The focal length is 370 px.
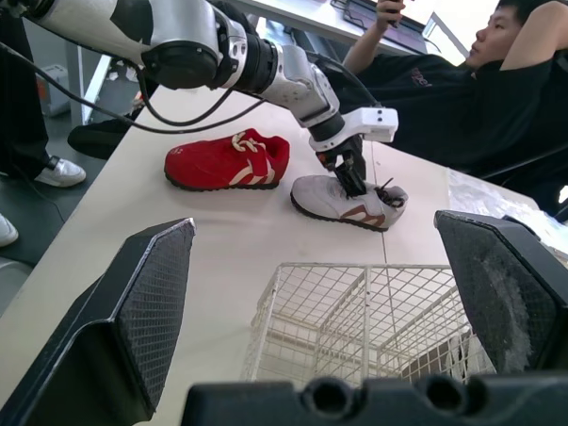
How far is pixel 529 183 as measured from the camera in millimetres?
902

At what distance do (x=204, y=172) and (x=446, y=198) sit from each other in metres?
0.435

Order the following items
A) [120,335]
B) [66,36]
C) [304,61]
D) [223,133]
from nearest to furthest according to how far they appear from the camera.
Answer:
[120,335] → [66,36] → [304,61] → [223,133]

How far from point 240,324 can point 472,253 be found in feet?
1.055

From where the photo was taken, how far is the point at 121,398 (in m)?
0.066

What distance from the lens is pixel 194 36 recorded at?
310 millimetres

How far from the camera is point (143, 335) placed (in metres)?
0.069

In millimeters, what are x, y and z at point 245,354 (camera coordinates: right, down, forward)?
(-37, 136, 356)

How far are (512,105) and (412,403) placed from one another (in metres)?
0.964

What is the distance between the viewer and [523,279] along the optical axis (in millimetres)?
65

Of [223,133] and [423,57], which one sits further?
[423,57]

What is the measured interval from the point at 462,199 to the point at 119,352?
0.701 metres

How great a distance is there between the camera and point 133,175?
1.493ft

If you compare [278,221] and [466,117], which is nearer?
[278,221]

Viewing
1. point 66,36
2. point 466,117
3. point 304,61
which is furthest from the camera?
point 466,117

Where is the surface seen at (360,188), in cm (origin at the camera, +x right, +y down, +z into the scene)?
(10.2, -3.2, 49.2)

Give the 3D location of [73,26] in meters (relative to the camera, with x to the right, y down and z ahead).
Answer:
(-0.162, -0.143, 0.281)

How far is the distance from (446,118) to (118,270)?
0.946 metres

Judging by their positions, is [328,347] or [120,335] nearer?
[120,335]

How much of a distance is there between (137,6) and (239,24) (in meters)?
0.100

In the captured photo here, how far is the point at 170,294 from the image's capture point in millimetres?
84

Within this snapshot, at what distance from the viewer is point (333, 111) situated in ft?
1.490

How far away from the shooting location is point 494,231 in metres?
0.076
